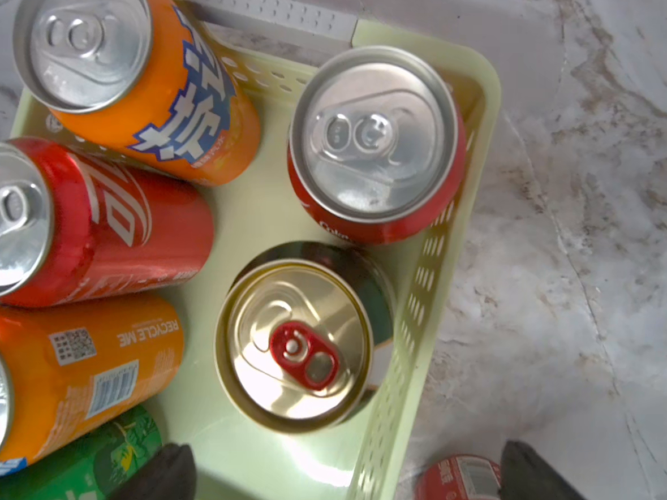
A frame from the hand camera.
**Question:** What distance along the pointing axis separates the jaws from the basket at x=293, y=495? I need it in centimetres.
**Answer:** 8.6 centimetres

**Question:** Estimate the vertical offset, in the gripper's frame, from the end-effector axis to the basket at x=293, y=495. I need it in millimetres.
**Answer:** 151 millimetres down

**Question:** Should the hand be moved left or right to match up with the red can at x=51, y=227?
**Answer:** left

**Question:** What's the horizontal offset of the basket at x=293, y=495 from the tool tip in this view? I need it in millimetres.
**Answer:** 35 millimetres to the left

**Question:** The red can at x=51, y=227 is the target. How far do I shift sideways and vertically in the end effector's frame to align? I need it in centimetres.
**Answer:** 10.7 centimetres to the left / 3.3 centimetres up

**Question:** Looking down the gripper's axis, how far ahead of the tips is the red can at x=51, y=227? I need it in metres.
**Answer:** 0.061 metres

